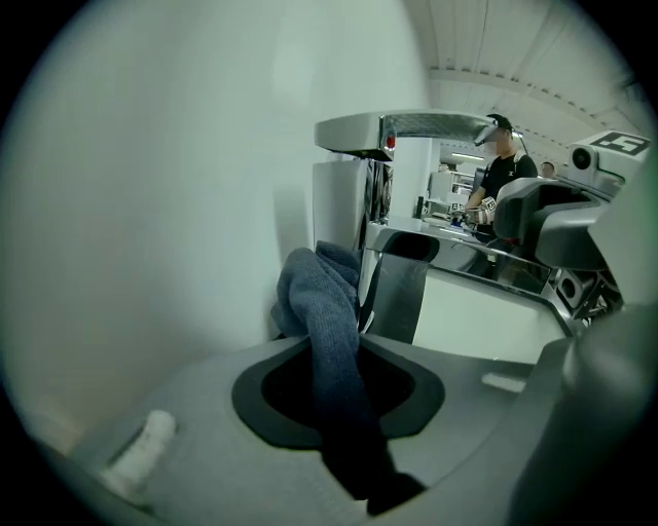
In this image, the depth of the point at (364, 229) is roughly 10.1cm.
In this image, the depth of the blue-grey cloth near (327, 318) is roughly 9.1cm.
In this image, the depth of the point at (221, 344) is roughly 10.2cm.
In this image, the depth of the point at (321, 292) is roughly 9.9cm.
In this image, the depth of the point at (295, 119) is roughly 10.9cm.
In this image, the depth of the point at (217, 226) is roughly 8.6cm.
